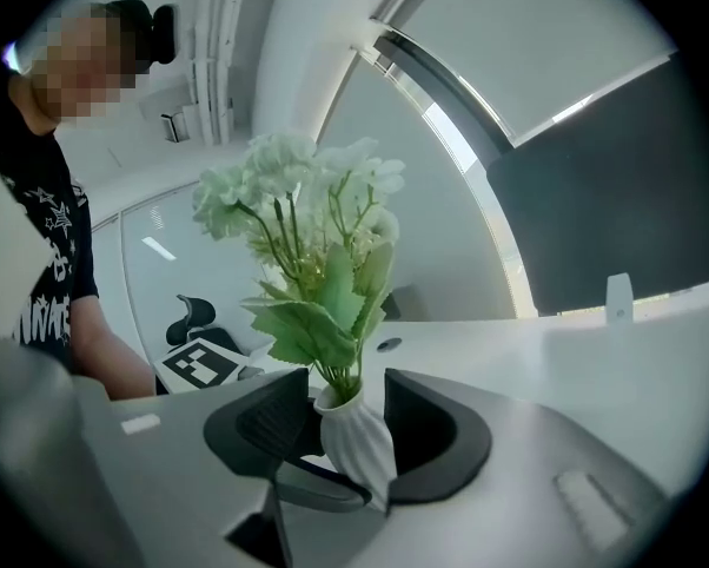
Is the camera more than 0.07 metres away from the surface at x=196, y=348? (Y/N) Y
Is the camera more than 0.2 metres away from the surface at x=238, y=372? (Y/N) N
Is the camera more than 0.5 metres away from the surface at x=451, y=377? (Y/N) N
